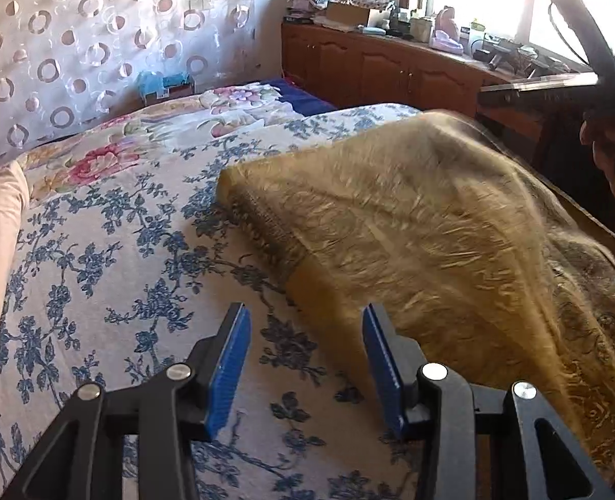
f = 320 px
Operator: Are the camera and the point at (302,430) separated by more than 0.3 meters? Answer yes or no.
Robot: no
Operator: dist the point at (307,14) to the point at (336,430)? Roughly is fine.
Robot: 2.13 meters
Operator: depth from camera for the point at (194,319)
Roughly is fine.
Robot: 0.18 meters
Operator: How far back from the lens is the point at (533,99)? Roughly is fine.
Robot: 0.17 meters
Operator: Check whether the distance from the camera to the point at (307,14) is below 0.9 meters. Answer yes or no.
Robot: no
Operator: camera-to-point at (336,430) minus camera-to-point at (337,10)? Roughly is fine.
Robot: -1.26 meters
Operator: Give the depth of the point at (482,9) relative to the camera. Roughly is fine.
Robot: 1.11 meters
